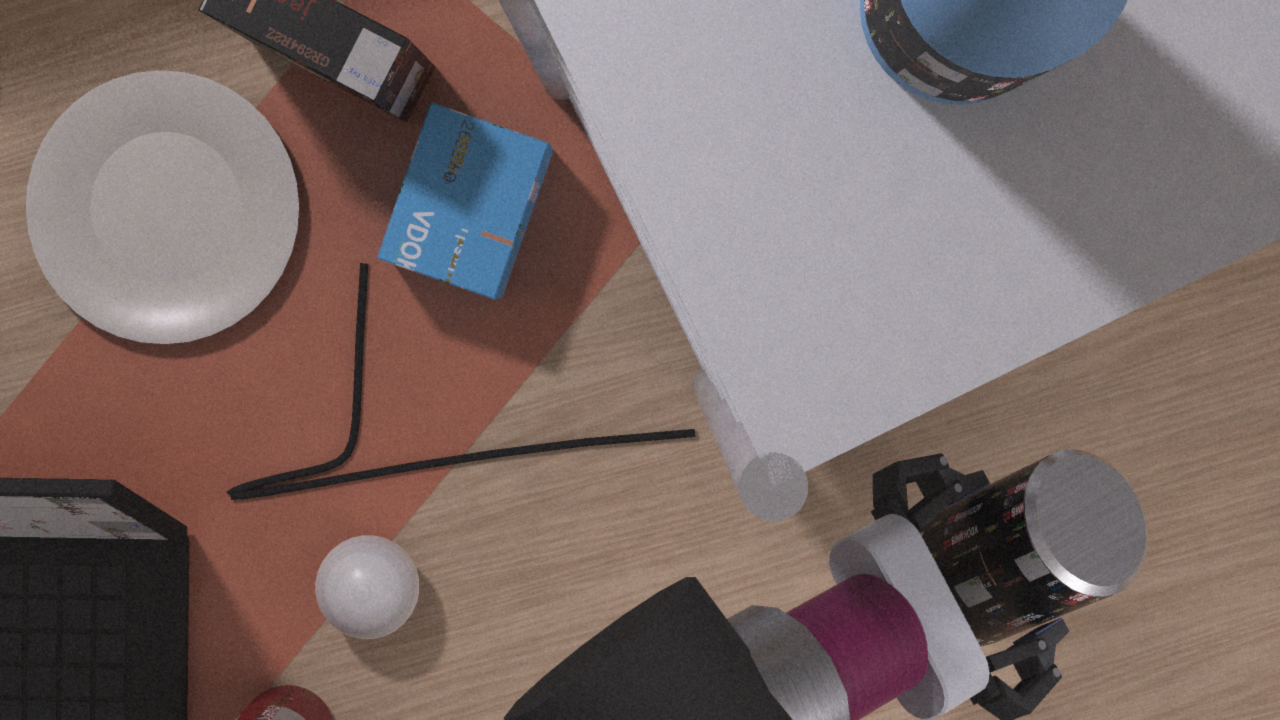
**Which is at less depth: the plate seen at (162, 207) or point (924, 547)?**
Point (924, 547).

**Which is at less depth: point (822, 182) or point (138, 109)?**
Point (822, 182).

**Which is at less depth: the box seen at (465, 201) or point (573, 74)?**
Point (573, 74).

